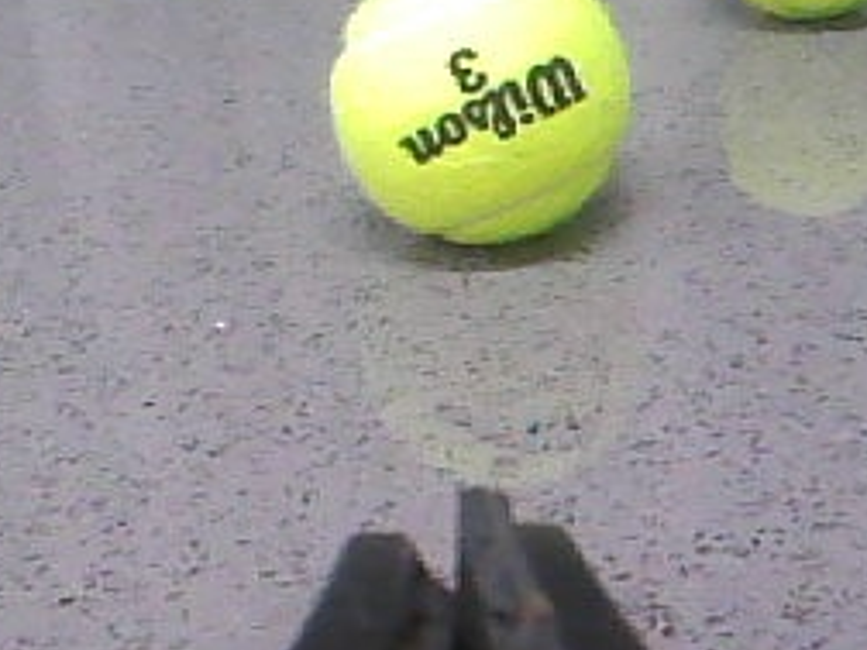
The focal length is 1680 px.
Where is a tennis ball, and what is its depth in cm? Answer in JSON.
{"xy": [479, 84], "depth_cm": 35.9}
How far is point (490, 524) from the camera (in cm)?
11.4
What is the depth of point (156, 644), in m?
0.263
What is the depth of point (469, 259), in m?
0.389
